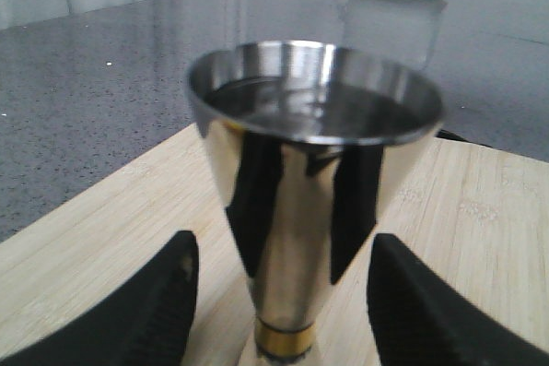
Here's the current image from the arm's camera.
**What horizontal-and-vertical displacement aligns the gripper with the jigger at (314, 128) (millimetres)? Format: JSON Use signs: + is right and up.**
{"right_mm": 6, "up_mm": 38}

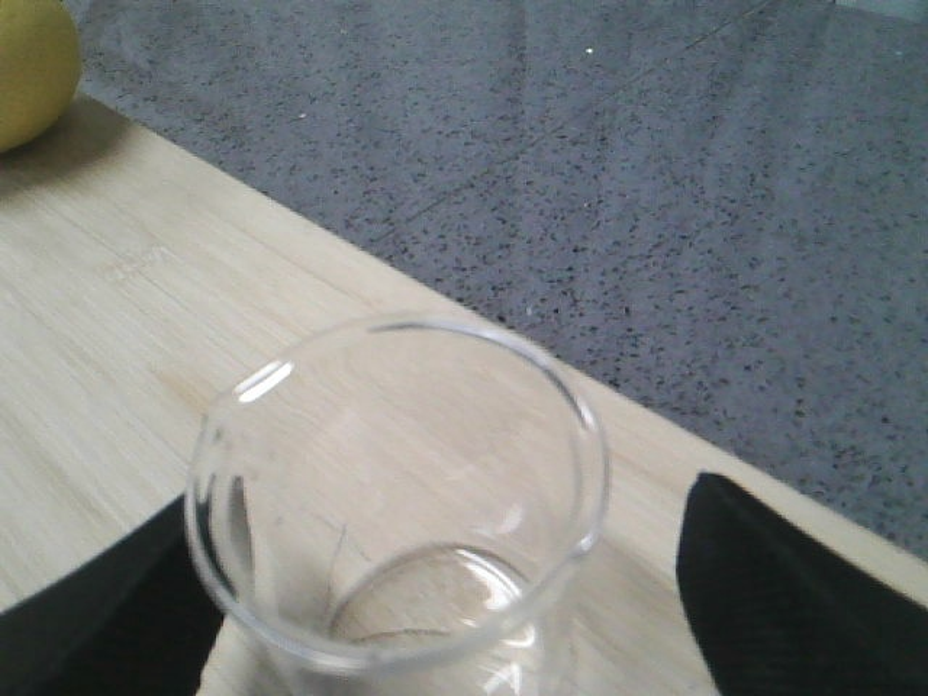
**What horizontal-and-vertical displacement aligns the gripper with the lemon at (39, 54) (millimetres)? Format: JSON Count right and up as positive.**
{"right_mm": -138, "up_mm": 74}

